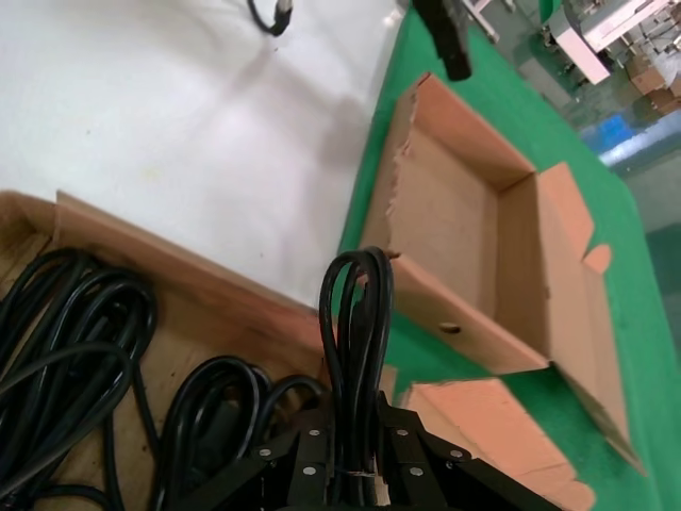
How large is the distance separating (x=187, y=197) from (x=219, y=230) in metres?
0.031

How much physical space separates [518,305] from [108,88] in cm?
38.3

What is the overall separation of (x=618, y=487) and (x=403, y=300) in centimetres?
30.9

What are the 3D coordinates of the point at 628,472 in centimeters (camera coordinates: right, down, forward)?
(29.3, 22.0, 42.2)

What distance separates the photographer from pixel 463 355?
35.7 cm

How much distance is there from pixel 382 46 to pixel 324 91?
6.66 inches

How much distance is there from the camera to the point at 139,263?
214 millimetres

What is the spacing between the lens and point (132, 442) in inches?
8.10

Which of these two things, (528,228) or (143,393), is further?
(528,228)

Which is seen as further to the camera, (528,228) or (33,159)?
(528,228)

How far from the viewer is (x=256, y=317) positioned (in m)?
0.245

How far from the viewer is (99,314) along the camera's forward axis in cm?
19.7

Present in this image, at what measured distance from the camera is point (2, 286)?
200mm

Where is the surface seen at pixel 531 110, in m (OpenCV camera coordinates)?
(0.316, -0.247, 0.693)

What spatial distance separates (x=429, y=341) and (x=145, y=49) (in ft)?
1.048

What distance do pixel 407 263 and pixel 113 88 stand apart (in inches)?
9.30

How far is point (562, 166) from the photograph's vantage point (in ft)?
1.640

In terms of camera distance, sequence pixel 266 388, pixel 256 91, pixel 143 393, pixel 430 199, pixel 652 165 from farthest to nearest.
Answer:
pixel 652 165, pixel 430 199, pixel 256 91, pixel 266 388, pixel 143 393

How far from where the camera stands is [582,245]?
1.827 feet

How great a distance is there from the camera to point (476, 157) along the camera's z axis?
0.485 meters

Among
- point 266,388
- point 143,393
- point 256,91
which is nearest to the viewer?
point 143,393

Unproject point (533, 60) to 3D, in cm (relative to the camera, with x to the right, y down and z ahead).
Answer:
(168.4, -174.2, 364.3)

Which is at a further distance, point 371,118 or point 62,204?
point 371,118
